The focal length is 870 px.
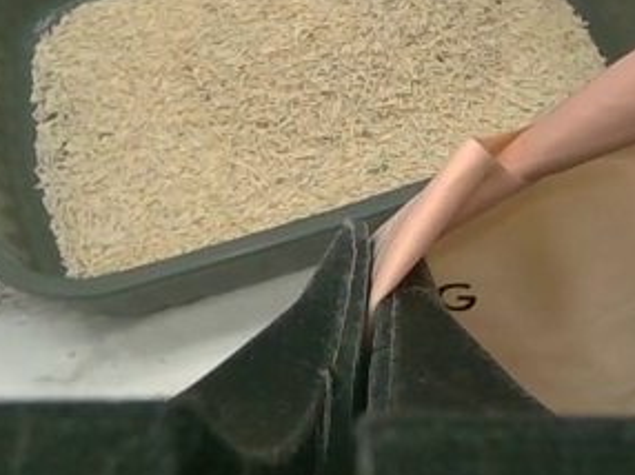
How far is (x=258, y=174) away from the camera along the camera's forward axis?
454 millimetres

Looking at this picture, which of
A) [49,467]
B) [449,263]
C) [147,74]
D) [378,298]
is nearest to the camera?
[49,467]

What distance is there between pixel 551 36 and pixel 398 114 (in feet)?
0.345

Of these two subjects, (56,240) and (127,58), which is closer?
(56,240)

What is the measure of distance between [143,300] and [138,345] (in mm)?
31

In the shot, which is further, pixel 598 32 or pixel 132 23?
pixel 132 23

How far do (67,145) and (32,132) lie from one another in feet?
0.074

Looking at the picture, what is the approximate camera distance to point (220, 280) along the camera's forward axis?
1.306ft

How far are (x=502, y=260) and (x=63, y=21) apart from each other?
0.439 m

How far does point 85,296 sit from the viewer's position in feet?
1.203

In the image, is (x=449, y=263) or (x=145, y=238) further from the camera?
(x=145, y=238)

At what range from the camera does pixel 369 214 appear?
0.374 metres

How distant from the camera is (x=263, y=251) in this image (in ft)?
1.223

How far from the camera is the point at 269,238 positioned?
1.221ft

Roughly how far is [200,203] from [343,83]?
0.331 feet

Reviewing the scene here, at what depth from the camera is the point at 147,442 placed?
0.124 feet

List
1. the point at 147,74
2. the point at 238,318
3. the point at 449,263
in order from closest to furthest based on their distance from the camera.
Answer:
the point at 449,263 < the point at 238,318 < the point at 147,74

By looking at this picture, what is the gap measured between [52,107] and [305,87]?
0.141 m

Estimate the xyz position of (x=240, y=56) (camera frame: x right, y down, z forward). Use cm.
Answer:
(-4.3, -10.2, 49.0)

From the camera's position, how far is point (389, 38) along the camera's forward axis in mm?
485

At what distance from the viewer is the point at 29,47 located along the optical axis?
1.684 ft

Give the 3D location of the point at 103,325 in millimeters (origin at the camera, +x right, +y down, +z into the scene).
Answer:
(-100, 40, 430)

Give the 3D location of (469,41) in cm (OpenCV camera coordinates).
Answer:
(8.6, -11.1, 47.9)
